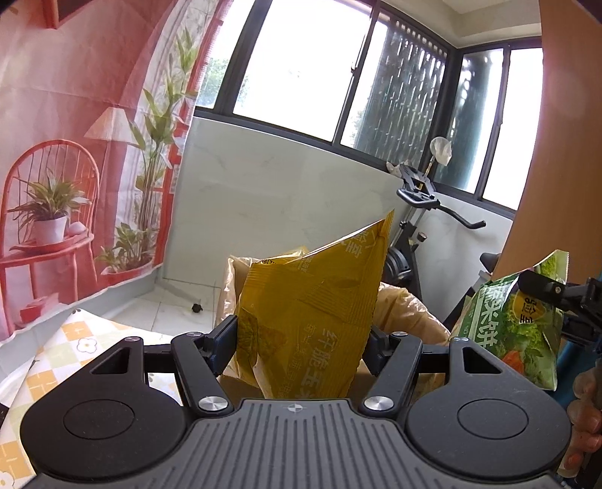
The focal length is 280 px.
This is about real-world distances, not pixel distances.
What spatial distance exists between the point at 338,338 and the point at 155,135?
1080mm

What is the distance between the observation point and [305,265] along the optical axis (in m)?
0.116

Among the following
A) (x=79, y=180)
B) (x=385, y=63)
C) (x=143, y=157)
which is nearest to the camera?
(x=79, y=180)

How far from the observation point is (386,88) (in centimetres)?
153.0

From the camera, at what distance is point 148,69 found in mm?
700

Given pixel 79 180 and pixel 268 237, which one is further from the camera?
pixel 268 237

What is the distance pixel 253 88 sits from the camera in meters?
1.374

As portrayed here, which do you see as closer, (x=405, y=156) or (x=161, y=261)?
(x=161, y=261)

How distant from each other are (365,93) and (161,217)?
139.1 cm

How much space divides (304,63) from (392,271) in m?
1.292

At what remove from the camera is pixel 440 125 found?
5.303ft

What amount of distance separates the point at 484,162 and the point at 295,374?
65.37 inches

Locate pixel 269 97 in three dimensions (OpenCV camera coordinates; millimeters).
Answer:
(-165, -892, 1421)

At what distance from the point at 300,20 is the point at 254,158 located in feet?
3.216

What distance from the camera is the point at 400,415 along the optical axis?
2.25 inches

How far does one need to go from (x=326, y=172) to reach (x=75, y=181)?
1.227 metres

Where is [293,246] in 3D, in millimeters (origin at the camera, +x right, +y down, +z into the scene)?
(-28, -41, 1588)

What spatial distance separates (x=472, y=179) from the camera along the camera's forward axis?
1.382 metres

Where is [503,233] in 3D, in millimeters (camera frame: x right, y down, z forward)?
(883, -88, 967)

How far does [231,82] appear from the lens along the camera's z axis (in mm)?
1301

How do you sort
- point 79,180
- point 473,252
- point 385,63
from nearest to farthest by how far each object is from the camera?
point 79,180 → point 473,252 → point 385,63

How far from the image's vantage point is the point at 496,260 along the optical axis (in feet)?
2.483
